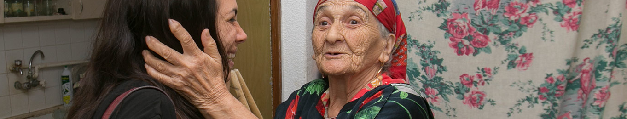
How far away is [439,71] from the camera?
1.95 m

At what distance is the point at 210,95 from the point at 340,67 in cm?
42

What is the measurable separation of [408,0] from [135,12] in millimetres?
1194

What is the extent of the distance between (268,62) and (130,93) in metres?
1.18

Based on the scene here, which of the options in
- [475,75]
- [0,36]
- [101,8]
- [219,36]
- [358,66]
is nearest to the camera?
[219,36]

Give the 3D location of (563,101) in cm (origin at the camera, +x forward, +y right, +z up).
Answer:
(182, 88, -15)

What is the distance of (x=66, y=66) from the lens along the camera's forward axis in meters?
3.64

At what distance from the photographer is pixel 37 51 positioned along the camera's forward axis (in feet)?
11.1

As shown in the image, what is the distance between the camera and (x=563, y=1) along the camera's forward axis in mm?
1711

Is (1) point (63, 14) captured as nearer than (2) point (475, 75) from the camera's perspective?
No

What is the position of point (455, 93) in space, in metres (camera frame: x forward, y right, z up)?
(1.94, 0.53, -0.13)

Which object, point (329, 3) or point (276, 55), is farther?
point (276, 55)

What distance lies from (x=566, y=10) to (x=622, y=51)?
0.80ft

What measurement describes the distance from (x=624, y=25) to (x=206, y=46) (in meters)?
1.42

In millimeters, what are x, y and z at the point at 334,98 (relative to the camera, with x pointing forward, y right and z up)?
(1500, 61, -116)

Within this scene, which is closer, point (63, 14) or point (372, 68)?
point (372, 68)

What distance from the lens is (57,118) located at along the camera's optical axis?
349 centimetres

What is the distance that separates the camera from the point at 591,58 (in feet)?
5.76

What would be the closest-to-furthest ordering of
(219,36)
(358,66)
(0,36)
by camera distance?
1. (219,36)
2. (358,66)
3. (0,36)

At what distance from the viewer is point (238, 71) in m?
1.89

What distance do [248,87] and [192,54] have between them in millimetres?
1124

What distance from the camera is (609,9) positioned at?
5.60 ft

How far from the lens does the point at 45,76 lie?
3.51 meters
